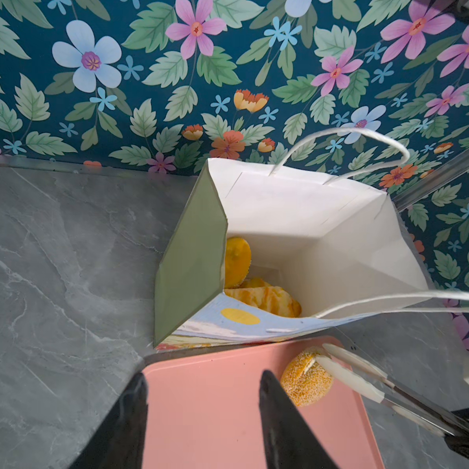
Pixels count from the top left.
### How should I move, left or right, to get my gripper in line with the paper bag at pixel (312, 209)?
right

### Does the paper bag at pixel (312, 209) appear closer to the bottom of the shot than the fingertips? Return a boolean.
False

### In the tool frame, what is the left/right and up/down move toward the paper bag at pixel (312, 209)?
Right by 13.1 cm, down by 2.7 cm

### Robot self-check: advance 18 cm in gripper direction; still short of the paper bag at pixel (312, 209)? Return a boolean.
True

